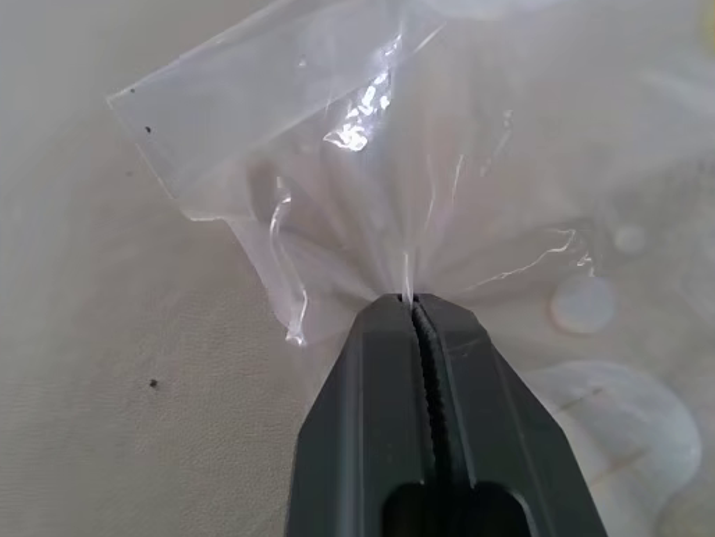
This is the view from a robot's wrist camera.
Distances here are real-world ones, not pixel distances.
Checking: how far is point (529, 223) from point (181, 345)?
Answer: 7.9 cm
Give the depth of point (498, 231) relative to the camera.
Answer: 11.1 cm
Camera-to-point (181, 345) range?
Answer: 12.1 cm
Tell me how far it is between point (473, 226) and point (561, 210).
Answer: 1.8 cm
Compute the norm of the vector from point (498, 231) to point (565, 351).
Answer: 2.7 cm
Let me know the depth of point (473, 226).
Answer: 11.1 cm
How far into the scene is point (565, 351), counting from the camera?
Answer: 10.4 cm
Is point (529, 223) less than 27 cm away from where the picture was taken?
Answer: yes
